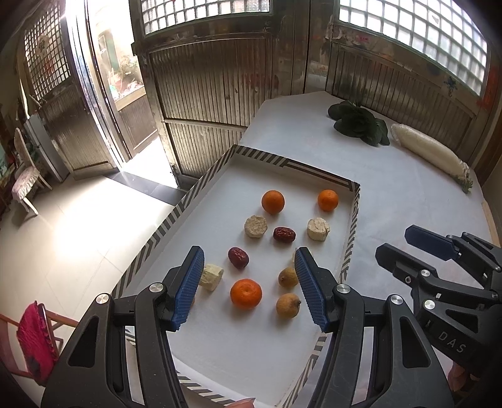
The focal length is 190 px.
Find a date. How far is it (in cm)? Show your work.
Location: (283, 234)
Edge pixels: (273, 232), (295, 237)
Span in pixels = √((295 − 273)² + (237 − 232)²) = 23 px
Real span ≈ 2.9 cm
Depth = focal length × real span ÷ span in pixels = 190 × 2.9 ÷ 23 = 24.0 cm
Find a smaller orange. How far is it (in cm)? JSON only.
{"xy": [326, 199], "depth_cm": 26.1}
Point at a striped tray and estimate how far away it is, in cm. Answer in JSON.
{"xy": [300, 182], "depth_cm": 31.0}
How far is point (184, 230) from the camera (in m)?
0.259
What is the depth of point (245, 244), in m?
0.247
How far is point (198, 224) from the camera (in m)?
0.266
